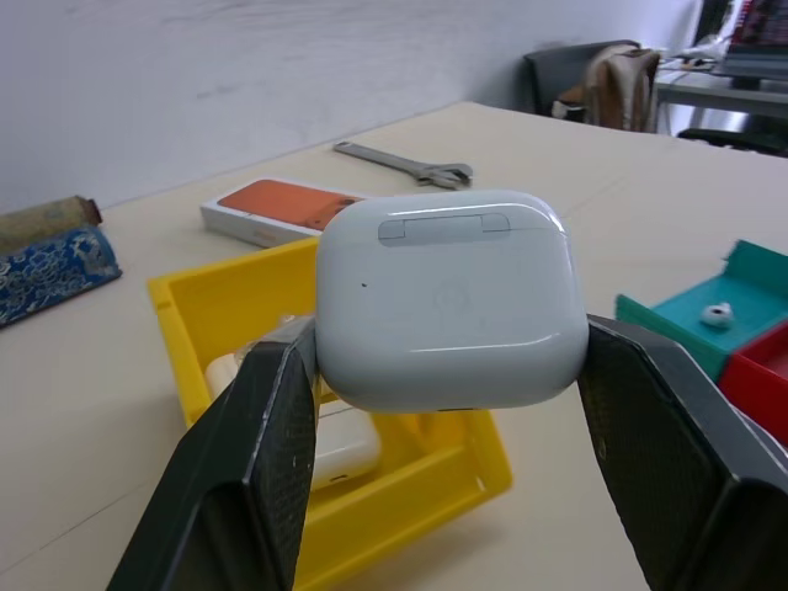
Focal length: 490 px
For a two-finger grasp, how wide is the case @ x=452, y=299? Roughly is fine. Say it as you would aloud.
five centimetres
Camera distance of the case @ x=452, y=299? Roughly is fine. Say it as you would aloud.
nine centimetres
